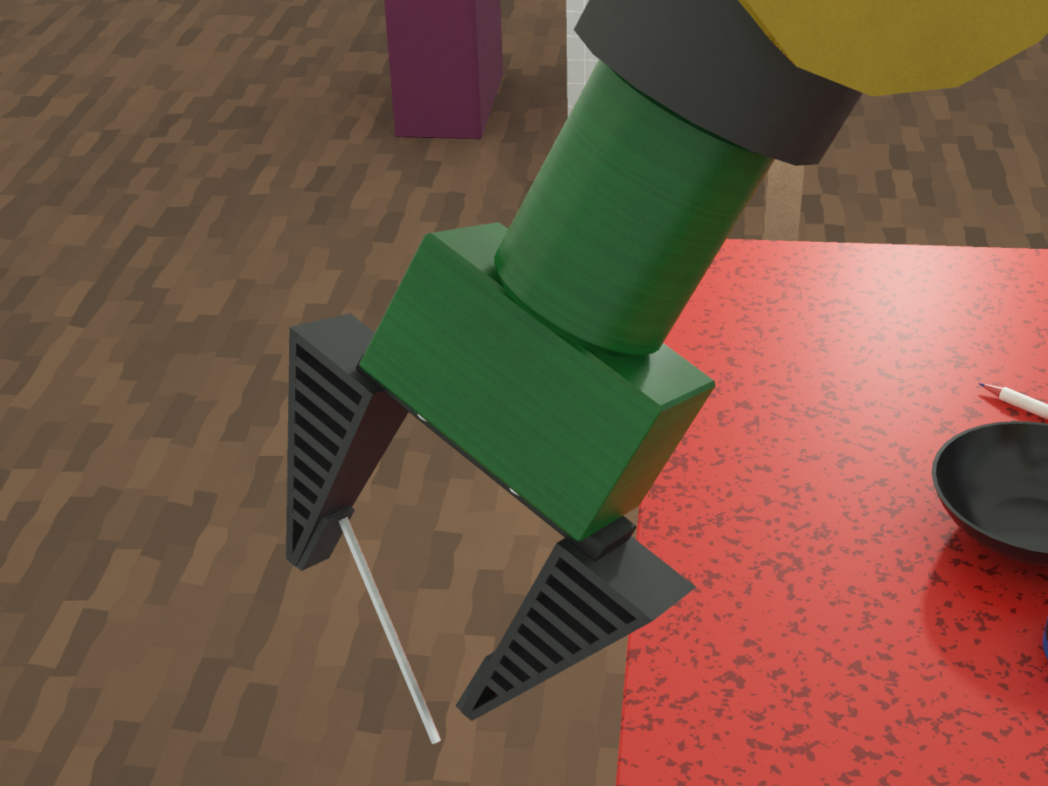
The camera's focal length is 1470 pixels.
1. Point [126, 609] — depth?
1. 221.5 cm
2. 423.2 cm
1.
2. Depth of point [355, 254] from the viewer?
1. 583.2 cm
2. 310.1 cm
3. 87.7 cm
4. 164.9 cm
2.
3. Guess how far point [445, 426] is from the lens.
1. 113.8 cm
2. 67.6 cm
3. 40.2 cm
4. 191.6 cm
3.
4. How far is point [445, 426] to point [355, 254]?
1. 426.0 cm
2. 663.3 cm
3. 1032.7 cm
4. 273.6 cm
4.
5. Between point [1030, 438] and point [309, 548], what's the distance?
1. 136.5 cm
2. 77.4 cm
2.
